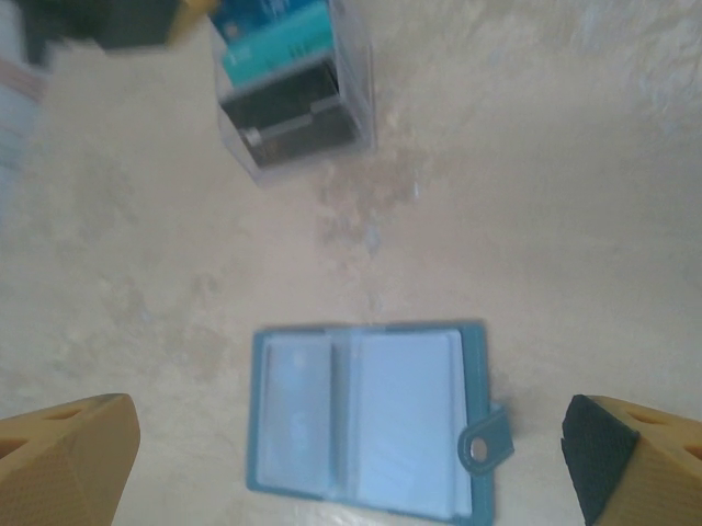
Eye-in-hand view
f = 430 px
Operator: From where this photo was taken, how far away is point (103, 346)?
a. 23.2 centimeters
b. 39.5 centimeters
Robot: b.
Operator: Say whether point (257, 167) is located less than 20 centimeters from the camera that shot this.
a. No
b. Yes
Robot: a.
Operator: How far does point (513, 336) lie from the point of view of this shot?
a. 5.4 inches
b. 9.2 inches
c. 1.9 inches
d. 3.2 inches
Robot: b.
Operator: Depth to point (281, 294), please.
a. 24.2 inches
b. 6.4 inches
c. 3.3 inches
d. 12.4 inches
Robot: d.
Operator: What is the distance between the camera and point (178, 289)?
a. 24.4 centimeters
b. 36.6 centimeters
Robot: b.
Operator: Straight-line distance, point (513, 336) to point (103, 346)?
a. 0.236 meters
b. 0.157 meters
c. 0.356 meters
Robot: c.
